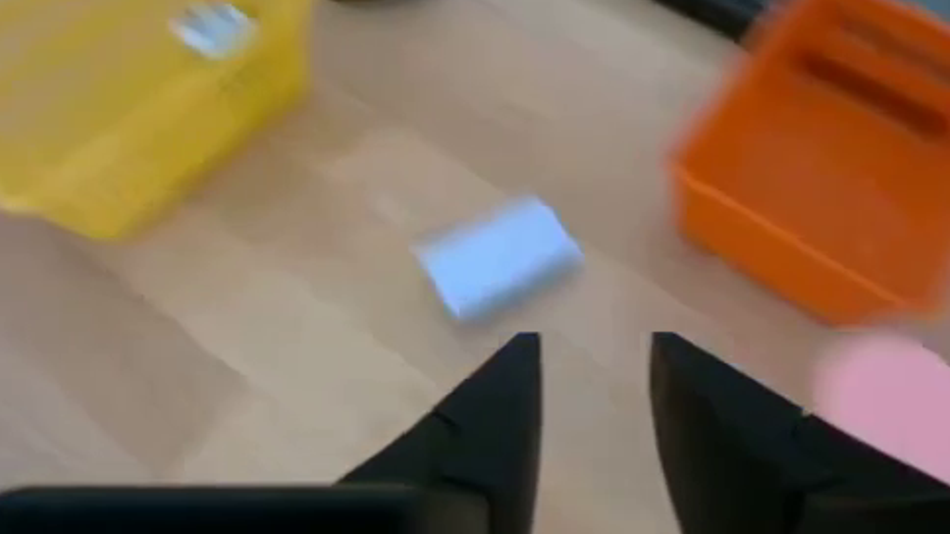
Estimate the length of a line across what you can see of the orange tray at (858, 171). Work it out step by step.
Physical size ~ 15.4 cm
Edges: (774, 290), (924, 11)
Apparent size = sqrt((924 - 774)**2 + (290 - 11)**2) = 317 px
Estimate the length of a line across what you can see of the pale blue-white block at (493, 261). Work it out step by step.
Physical size ~ 6.4 cm
Edges: (435, 289), (565, 228)
Apparent size = sqrt((565 - 435)**2 + (289 - 228)**2) = 144 px
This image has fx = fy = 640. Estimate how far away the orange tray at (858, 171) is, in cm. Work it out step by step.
Distance from the camera = focal length * physical size / apparent size = 640 * 15.4 / 317 = 31.1 cm
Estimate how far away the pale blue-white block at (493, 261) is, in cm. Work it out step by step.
Distance from the camera = focal length * physical size / apparent size = 640 * 6.4 / 144 = 28.4 cm
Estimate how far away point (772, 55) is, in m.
0.311
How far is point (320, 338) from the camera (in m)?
0.280
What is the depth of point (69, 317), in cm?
28.3
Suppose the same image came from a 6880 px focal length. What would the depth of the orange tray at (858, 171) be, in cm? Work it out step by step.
Distance from the camera = focal length * physical size / apparent size = 6880 * 15.4 / 317 = 334.2 cm
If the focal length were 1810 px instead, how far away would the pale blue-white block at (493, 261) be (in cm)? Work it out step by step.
Distance from the camera = focal length * physical size / apparent size = 1810 * 6.4 / 144 = 80.4 cm
